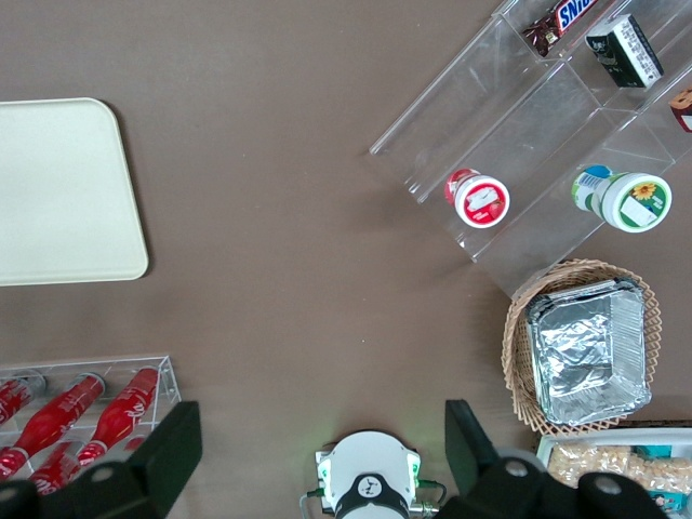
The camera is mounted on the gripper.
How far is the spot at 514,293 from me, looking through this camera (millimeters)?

625 mm

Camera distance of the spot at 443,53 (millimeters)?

549 mm

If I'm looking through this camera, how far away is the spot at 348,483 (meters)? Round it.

0.71 m

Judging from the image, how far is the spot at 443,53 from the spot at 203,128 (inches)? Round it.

13 in

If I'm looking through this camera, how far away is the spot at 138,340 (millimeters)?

685 mm

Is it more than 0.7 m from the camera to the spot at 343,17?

No

